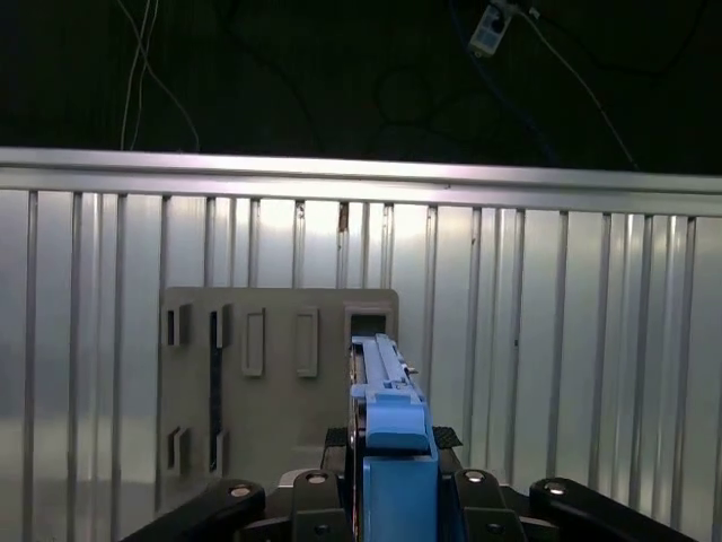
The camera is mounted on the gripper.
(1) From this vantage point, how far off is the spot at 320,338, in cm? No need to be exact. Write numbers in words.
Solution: thirty-nine centimetres
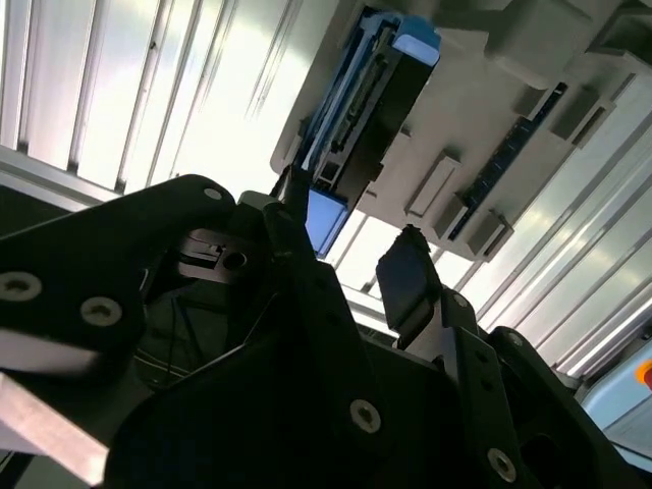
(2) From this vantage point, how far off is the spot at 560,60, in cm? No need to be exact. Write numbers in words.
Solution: sixteen centimetres
